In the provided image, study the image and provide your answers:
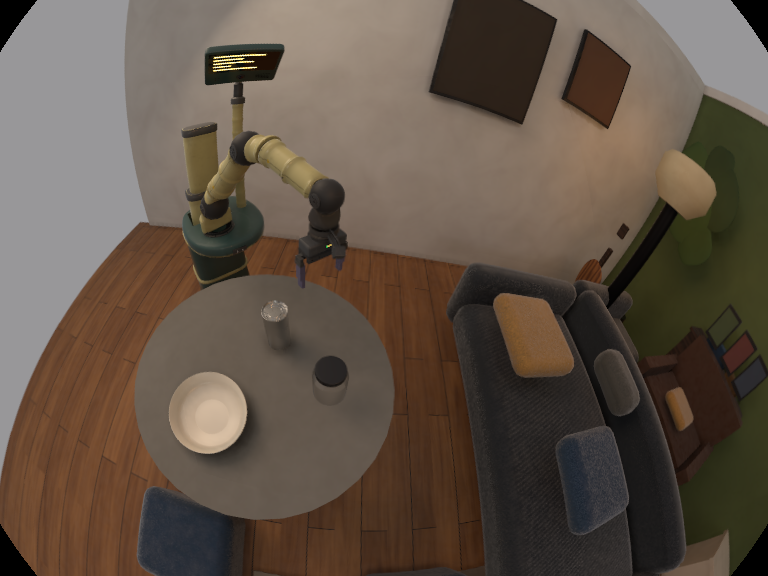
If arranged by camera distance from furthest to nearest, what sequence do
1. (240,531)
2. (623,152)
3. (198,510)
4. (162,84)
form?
(623,152) > (162,84) > (240,531) > (198,510)

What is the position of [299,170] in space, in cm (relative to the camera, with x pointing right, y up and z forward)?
(-17.8, 24.8, 51.8)

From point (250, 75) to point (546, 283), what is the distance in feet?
6.041

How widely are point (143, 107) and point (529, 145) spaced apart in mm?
3060

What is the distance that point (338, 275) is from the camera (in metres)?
2.022

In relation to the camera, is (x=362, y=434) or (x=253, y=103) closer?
(x=362, y=434)

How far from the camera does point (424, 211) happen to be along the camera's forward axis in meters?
2.060

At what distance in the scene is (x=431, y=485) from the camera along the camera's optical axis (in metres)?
1.088

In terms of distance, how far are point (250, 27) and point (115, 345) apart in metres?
2.240

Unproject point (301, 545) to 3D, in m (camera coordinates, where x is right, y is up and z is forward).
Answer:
(-0.361, -1.127, 0.768)

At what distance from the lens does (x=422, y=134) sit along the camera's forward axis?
5.342ft

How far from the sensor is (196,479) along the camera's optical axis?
42.3 centimetres

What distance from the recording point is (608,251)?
184.4 cm

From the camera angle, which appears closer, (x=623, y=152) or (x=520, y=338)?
(x=520, y=338)

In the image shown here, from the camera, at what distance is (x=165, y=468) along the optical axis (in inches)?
16.06

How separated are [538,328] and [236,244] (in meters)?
1.327

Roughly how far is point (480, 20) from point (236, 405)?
2176mm

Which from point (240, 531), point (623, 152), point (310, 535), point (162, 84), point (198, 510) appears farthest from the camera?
point (623, 152)

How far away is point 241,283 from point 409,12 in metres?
1.774

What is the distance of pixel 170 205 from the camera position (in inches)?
74.05

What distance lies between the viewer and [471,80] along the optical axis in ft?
4.241

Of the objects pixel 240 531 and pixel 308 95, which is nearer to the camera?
pixel 240 531

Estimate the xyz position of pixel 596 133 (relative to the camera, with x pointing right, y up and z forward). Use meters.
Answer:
(1.700, 1.236, 1.450)
